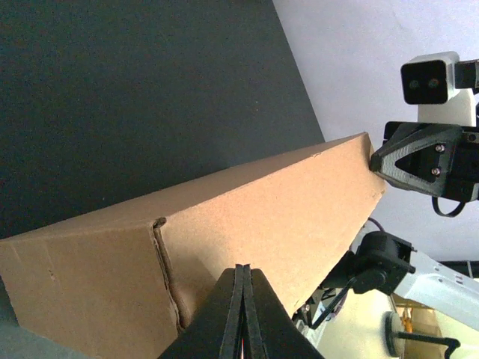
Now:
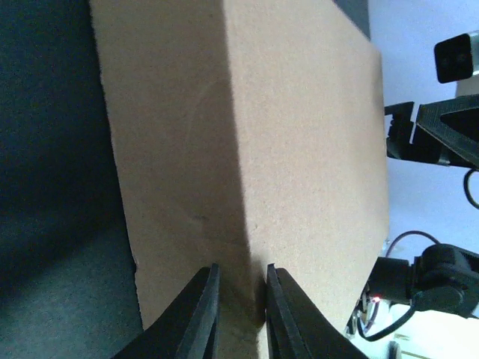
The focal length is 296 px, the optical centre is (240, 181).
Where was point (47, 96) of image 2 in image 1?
out of view
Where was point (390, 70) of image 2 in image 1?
[320, 71]
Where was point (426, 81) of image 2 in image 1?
[354, 74]
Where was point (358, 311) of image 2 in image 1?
[310, 304]
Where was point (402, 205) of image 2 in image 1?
hidden
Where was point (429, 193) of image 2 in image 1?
hidden
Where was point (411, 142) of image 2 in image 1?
hidden
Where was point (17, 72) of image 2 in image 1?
out of view
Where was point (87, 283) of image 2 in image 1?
out of view
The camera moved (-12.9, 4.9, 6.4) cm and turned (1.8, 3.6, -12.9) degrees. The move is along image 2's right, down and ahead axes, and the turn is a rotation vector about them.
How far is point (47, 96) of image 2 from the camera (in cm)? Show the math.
In image 1: out of view, so can't triangulate
Estimated depth ≈ 9.9 cm
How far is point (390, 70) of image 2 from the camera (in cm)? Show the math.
In image 1: (320, 71)
Lens distortion: small
Without the rotation = (320, 71) rotated by (-1.8, -3.6, 12.9) degrees = (321, 101)
Shift in x = 321 - 390 = -69 px
Pixels from centre = 321 - 240 = 81 px
Depth = (focal length · move right - pixels from centre · move ahead) / shift = (296 · (-12.9) - 81 · 6.4) / (-69) = (-3818.4 - 518.4) / (-69) = -4336.8 / (-69) = 62.9 cm
